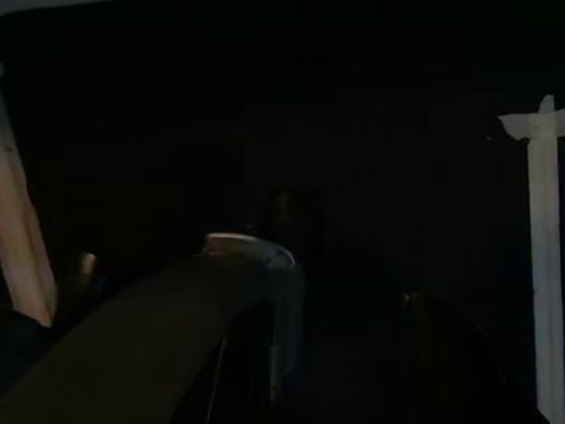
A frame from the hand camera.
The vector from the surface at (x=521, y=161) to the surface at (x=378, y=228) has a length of 19 centimetres.
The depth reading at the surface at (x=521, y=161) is 63 centimetres.
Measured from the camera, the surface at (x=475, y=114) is 62 centimetres away.
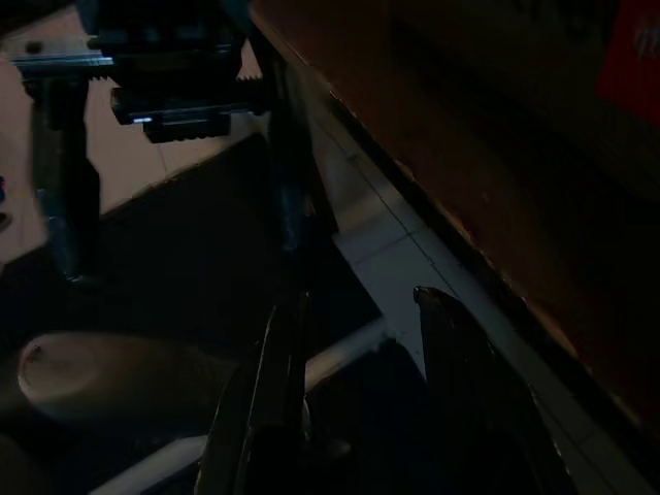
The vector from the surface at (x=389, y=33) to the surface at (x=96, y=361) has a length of 38 centimetres.
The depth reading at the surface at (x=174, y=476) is 92 centimetres.
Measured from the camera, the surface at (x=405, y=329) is 99 centimetres away.
